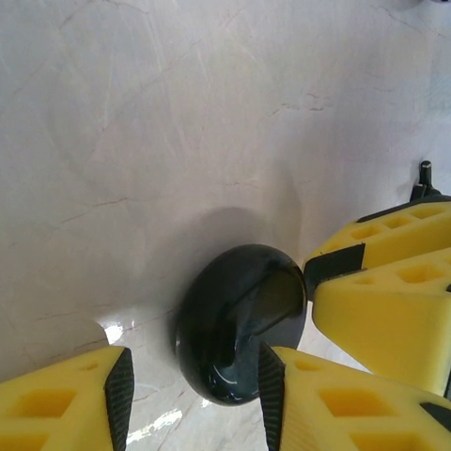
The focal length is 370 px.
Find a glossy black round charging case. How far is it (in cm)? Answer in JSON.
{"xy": [241, 319], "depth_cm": 9.7}
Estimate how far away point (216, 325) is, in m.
0.095
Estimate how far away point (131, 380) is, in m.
0.090
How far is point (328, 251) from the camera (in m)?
0.132
